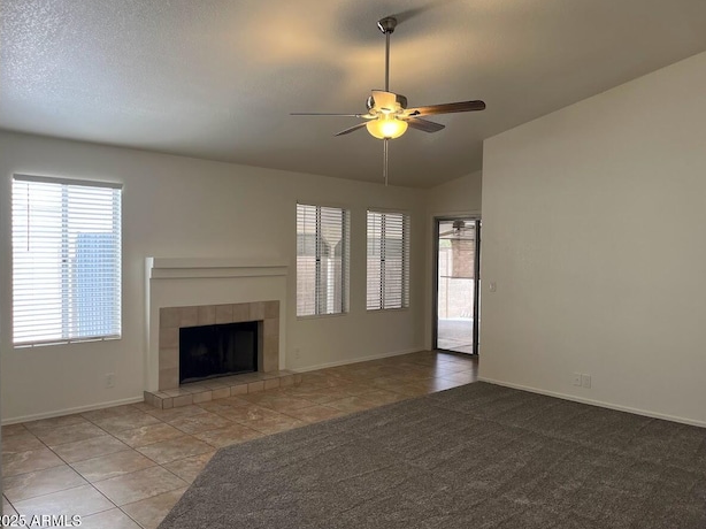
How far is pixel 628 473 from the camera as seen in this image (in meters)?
3.48

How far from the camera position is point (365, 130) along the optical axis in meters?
5.24

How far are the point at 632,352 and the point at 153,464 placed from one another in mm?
4152

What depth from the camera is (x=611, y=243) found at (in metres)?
4.98

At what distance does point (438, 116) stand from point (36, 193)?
12.1ft

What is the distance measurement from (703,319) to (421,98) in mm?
3021

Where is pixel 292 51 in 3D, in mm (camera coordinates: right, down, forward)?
(-404, -1427, 3559)

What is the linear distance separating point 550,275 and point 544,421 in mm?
1550

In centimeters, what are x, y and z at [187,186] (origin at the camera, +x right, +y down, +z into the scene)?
(-172, -81, 554)

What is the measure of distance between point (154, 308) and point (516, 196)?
3.93m

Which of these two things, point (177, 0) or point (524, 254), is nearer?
point (177, 0)

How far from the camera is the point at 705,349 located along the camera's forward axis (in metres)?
4.39

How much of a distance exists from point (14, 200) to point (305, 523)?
11.9 ft

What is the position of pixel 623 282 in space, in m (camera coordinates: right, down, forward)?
(2.51, 0.17, 4.89)

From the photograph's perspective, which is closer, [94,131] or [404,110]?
[404,110]

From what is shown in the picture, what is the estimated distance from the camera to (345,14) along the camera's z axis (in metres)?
3.18

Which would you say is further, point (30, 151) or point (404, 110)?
point (30, 151)

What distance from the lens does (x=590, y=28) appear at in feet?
12.2

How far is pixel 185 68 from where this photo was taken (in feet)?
11.9

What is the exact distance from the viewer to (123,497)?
3170 millimetres

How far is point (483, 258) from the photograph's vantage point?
6004 millimetres

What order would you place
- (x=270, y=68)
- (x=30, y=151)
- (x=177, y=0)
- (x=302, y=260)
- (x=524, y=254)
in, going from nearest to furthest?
(x=177, y=0), (x=270, y=68), (x=30, y=151), (x=524, y=254), (x=302, y=260)

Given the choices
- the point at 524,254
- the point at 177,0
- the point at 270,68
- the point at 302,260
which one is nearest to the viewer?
the point at 177,0
